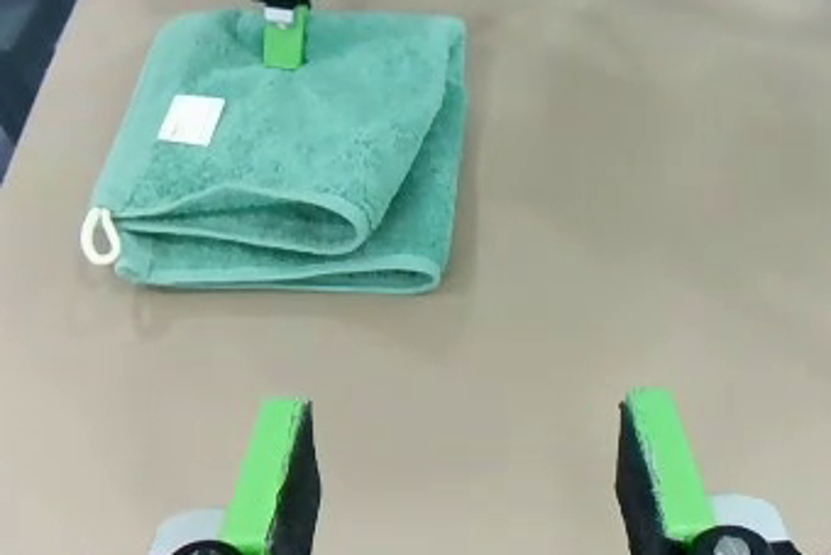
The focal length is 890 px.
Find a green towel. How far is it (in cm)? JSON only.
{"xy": [318, 187], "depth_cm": 42.9}
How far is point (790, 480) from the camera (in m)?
0.368
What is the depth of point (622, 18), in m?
0.533
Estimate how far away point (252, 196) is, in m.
0.429
